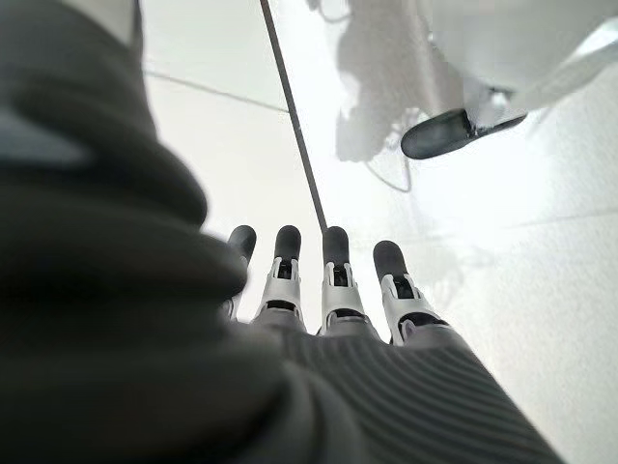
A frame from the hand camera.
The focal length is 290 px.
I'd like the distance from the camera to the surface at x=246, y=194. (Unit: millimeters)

357

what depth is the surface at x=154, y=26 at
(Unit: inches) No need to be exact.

11

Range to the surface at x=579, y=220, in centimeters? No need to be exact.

48

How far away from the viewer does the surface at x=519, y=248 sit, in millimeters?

533

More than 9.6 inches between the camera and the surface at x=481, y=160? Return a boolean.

true

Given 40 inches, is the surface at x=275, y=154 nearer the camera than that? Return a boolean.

true

